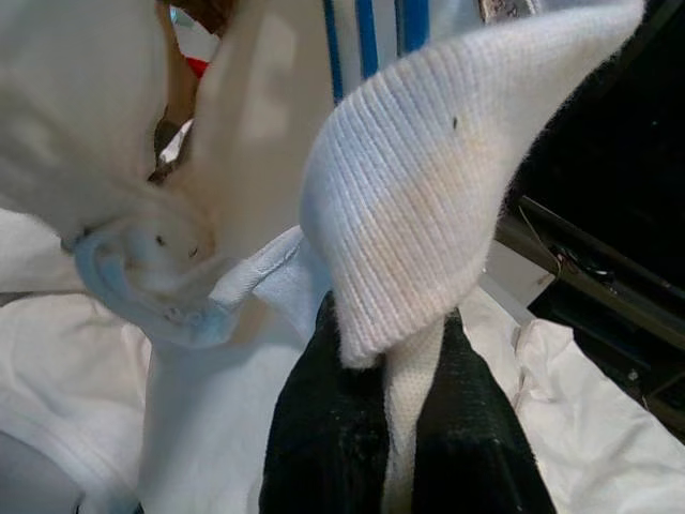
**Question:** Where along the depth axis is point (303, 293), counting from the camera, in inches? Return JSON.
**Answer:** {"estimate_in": 4.3}

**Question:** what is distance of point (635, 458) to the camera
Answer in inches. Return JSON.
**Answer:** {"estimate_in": 20.5}

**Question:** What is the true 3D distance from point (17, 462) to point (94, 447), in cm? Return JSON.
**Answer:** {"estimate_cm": 4.0}

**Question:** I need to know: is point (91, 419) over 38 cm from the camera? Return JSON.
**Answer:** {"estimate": false}

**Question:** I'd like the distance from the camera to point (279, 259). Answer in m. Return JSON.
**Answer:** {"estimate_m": 0.112}

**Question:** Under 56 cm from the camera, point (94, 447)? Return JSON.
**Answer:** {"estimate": true}

